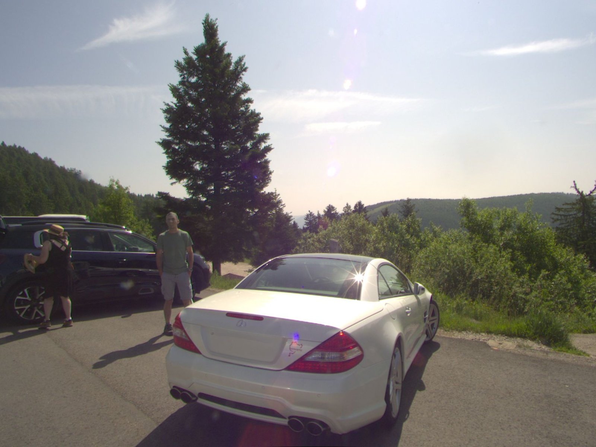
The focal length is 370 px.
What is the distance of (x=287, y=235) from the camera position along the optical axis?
30.3 m

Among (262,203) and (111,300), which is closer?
(111,300)

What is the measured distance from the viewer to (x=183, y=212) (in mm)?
18170

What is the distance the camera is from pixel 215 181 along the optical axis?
56.7 feet

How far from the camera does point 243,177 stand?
16.6m

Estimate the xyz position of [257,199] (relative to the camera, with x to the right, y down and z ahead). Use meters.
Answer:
(-1.92, -1.10, 17.42)

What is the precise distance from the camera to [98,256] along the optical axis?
6.89 metres

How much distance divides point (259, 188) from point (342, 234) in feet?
23.7

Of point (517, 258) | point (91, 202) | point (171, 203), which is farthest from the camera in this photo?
point (91, 202)

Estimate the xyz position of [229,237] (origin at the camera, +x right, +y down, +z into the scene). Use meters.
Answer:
(-3.07, 0.61, 16.49)

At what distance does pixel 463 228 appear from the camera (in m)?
16.0

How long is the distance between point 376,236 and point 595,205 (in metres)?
46.8

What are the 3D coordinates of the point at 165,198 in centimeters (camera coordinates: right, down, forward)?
(-597, -108, 1678)

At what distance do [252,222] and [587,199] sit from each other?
167ft

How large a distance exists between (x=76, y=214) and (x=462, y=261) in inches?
1733

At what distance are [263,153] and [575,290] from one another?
14.0 meters

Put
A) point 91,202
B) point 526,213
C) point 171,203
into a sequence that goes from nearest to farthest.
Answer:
1. point 526,213
2. point 171,203
3. point 91,202

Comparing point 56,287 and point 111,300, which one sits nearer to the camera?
point 56,287

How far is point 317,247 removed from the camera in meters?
23.7

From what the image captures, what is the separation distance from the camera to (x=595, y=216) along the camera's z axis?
155 feet

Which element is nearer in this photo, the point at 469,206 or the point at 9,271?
the point at 9,271

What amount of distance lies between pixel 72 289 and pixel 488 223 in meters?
15.2

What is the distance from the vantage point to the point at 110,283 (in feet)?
23.0
